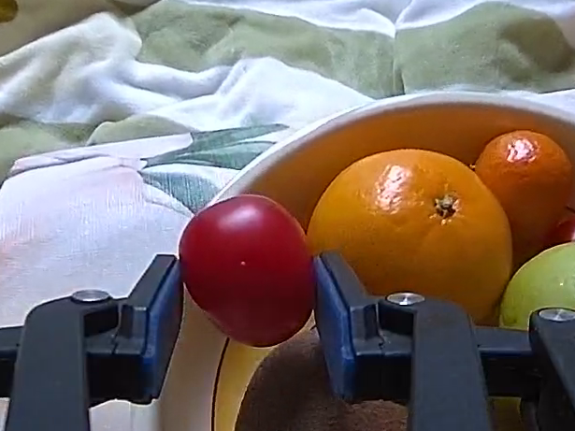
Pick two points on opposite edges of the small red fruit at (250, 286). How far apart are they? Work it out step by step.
Real span ≈ 3.2 cm
Edges: (232, 197), (262, 346)
Span in the image = √((262 - 232)² + (346 - 197)²) = 152 px
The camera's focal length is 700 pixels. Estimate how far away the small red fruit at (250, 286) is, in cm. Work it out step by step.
Distance from the camera = focal length · real span / span in the image = 700 · 3.2 / 152 = 14.7 cm
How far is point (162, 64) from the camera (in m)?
0.514
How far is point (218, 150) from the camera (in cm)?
25.4
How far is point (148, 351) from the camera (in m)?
0.101
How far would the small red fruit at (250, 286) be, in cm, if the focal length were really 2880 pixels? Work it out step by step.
Distance from the camera = focal length · real span / span in the image = 2880 · 3.2 / 152 = 60.6 cm
